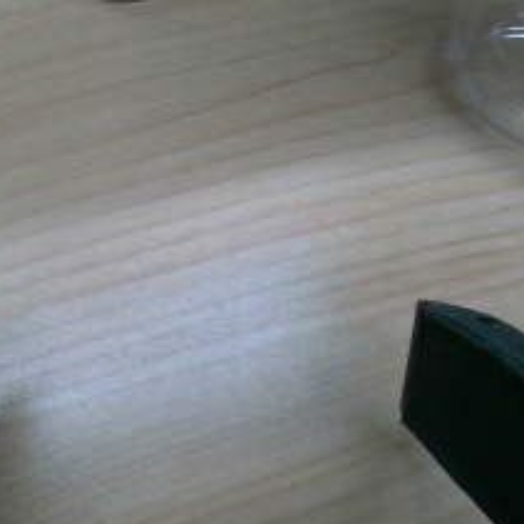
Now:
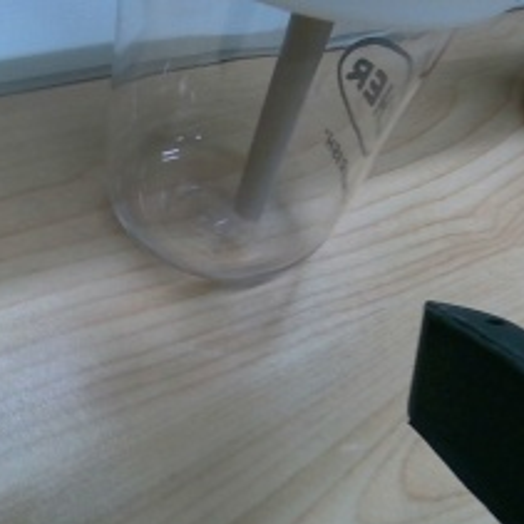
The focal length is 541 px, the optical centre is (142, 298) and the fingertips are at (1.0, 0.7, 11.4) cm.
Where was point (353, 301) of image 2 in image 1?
out of view
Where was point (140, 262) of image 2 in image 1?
[481, 143]
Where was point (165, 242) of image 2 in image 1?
[517, 119]
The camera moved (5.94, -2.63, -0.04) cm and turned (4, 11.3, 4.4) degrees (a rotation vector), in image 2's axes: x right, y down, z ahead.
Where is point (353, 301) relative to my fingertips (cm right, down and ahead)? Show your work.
In image 1: out of view, so can't triangulate
Depth ≈ 16.7 cm
Right of the camera = (x − centre x) × depth ÷ focal length = (353 − 142) × 16.7 ÷ 541 = 6.5 cm
Down from the camera = (y − centre y) × depth ÷ focal length = (301 − 298) × 16.7 ÷ 541 = 0.1 cm
Offset = (right, down, depth) − fingertips = (6.5, 0.1, 16.7) − (1.0, 0.7, 11.4) = (5.5, -0.6, 5.3) cm
Between the fingers? no
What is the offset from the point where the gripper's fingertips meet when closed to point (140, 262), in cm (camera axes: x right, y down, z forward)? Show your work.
In image 1: (481, 143)
Lens distortion: small
With the camera's turn undone = (481, 143) rotated by (-4, -11.3, -4.4) degrees = (333, 176)
Shift in x = 333 − 140 = 193 px
Pixels from centre = 333 − 142 = 191 px
Depth = (focal length × move right − pixels from centre × move ahead) ÷ shift = (541 × 5.94 − 191 × (-0.04)) ÷ 193 = (3213.54 − (-7.64)) ÷ 193 = 3221.18 ÷ 193 = 16.7 cm
Right of the camera = (x − centre x) × depth ÷ focal length = (140 − 142) × 16.7 ÷ 541 = -0.1 cm
Down from the camera = (y − centre y) × depth ÷ focal length = (262 − 298) × 16.7 ÷ 541 = -1.1 cm
Offset = (right, down, depth) − fingertips = (-0.1, -1.1, 16.7) − (1.0, 0.7, 11.4) = (-1.1, -1.8, 5.3) cm
Between the fingers? no
